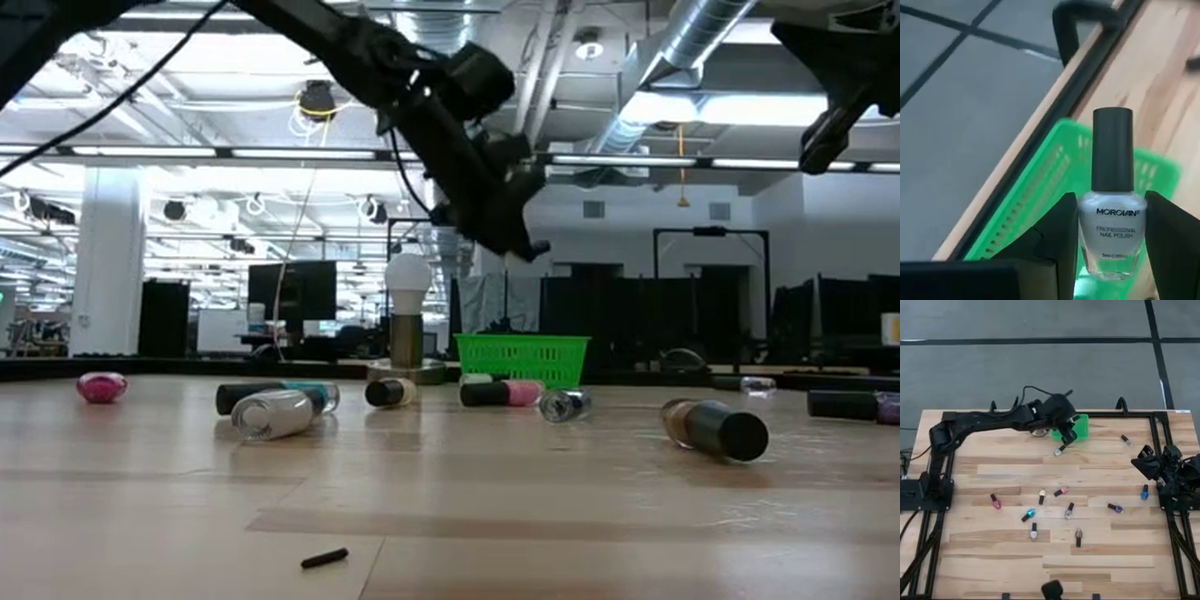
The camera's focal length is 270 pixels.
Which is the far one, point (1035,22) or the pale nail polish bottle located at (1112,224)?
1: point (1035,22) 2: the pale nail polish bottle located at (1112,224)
1
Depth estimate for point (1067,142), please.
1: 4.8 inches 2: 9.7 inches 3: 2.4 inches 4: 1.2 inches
2
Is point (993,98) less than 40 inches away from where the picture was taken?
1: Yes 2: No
2
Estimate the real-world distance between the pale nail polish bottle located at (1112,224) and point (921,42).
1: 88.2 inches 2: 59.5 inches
1
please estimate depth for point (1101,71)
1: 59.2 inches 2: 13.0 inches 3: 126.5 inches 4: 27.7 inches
2
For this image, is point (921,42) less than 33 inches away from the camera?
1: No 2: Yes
1
